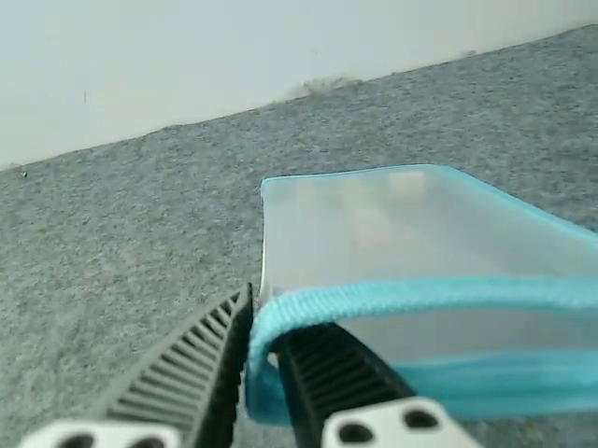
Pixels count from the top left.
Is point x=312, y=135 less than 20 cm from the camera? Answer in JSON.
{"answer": false}
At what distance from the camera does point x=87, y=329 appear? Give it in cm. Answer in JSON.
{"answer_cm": 23.6}
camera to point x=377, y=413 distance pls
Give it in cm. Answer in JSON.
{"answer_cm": 7.4}
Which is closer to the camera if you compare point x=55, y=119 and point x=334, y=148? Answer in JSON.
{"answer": "point x=334, y=148"}
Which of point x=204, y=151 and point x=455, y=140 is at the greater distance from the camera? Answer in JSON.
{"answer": "point x=204, y=151"}
